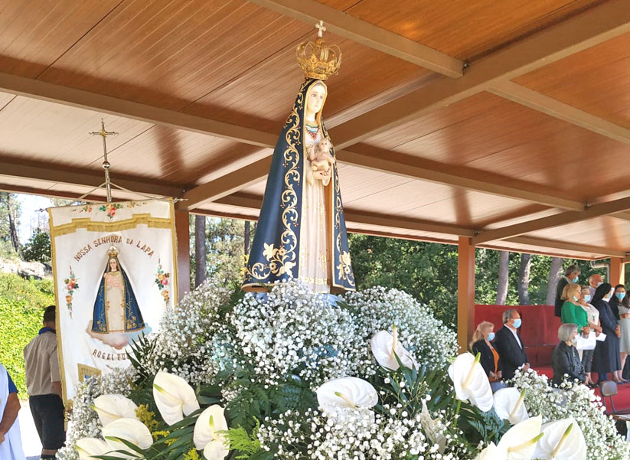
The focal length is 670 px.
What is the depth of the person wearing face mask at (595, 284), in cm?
1009.4
